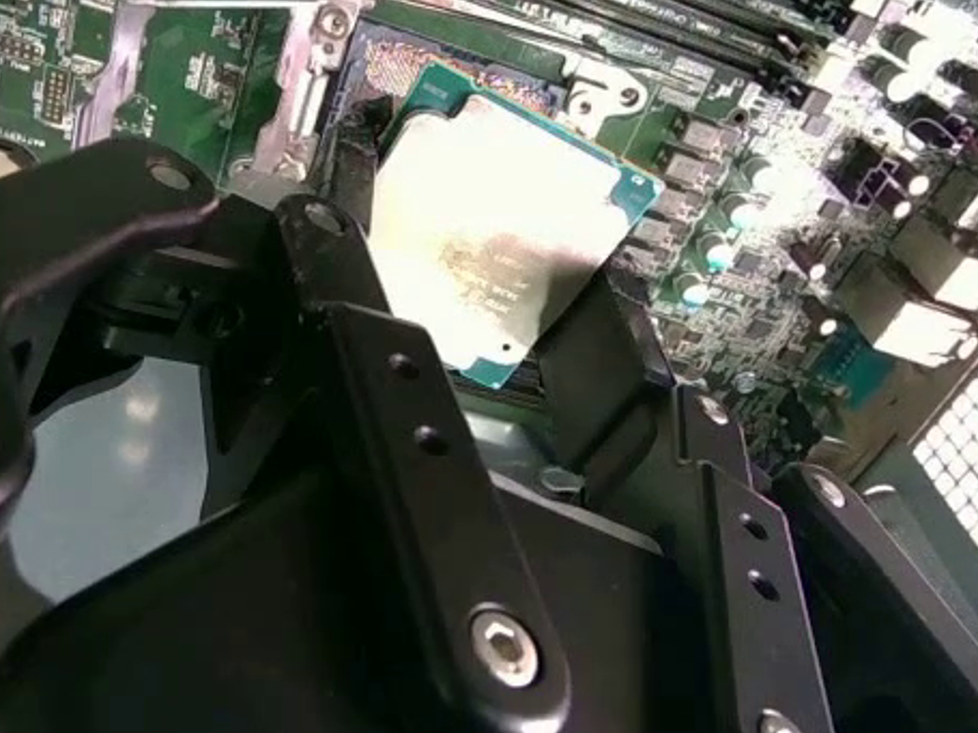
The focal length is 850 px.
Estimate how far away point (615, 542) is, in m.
0.093
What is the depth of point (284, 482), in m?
0.080
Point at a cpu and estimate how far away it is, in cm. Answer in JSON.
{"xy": [495, 252], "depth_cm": 14.9}
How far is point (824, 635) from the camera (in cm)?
10.5
